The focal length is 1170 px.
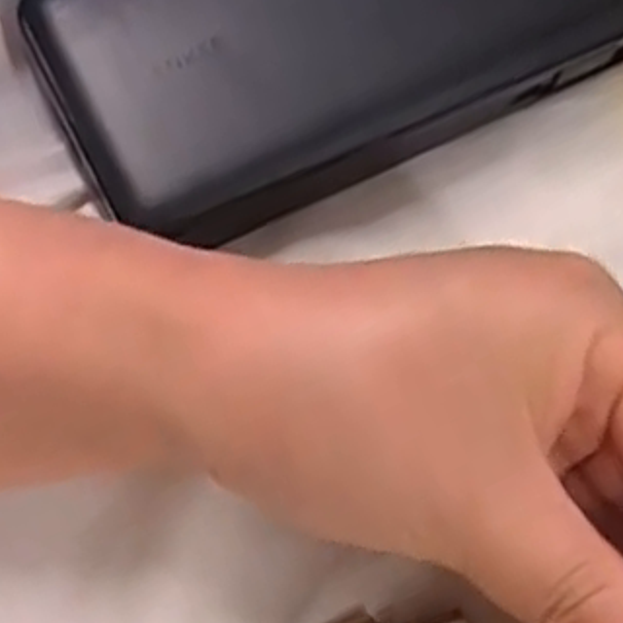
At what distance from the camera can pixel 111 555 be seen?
25.6 cm

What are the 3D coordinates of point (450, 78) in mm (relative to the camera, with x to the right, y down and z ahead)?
(33, -55, 285)

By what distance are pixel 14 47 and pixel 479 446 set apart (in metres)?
0.160

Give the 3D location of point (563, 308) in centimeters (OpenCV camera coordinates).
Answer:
(4.5, 0.0, 21.4)

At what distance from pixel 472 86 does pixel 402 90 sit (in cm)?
1.7

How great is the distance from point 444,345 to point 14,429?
0.085m

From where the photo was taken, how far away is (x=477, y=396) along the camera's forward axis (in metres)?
0.211

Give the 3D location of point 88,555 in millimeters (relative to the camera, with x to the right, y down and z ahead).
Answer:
(-50, 55, 257)

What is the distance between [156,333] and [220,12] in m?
0.101

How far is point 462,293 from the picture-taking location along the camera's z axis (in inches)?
8.60

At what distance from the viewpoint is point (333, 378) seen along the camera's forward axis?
215mm

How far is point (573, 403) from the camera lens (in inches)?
8.52

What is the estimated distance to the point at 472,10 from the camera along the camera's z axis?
0.289 m

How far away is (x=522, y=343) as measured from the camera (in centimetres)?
21.2

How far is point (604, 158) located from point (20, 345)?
0.531ft

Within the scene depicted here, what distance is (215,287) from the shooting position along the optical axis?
222 millimetres

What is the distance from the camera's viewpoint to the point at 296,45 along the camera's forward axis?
0.934ft
